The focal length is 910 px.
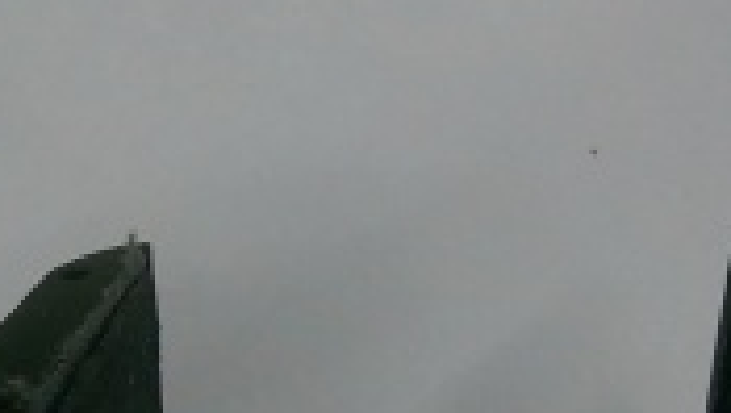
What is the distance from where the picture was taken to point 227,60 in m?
0.19

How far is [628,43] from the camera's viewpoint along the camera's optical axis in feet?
0.69

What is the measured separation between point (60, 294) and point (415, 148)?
106mm

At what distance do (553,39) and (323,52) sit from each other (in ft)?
0.17

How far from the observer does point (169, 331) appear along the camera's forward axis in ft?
0.49

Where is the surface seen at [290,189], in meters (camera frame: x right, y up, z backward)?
(-0.014, 0.003, -0.173)

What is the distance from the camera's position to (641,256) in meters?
0.17

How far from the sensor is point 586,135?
0.19 m

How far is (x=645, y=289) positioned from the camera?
16.8cm

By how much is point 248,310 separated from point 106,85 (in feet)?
0.20

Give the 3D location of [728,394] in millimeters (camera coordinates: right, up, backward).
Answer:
(40, -21, -99)

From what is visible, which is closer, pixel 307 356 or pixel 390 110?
pixel 307 356

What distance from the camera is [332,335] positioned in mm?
154

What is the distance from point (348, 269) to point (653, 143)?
0.07 meters

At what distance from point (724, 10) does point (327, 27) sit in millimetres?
98

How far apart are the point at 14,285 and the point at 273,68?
0.07 metres

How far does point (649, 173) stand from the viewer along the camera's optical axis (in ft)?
0.61

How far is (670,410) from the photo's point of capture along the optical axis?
0.15 meters

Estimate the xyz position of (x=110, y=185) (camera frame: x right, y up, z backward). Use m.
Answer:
(-0.047, 0.004, -0.168)

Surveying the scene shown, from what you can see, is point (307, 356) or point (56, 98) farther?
point (56, 98)
